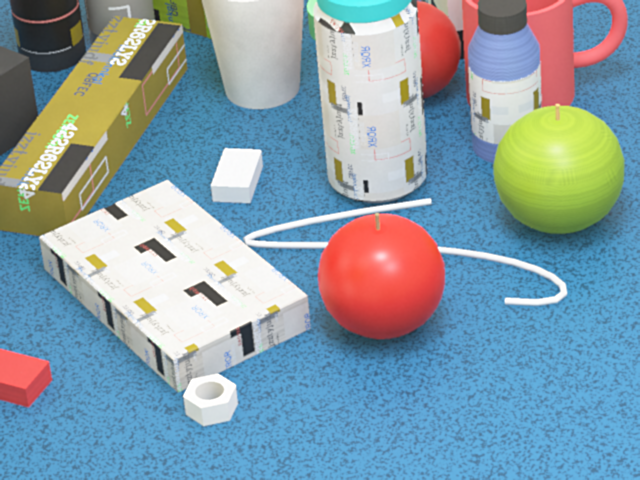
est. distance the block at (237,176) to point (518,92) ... 0.2 m.
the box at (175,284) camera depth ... 1.5 m.
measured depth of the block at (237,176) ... 1.6 m.
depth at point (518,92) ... 1.6 m.
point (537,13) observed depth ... 1.6 m.
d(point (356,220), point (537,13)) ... 0.2 m.
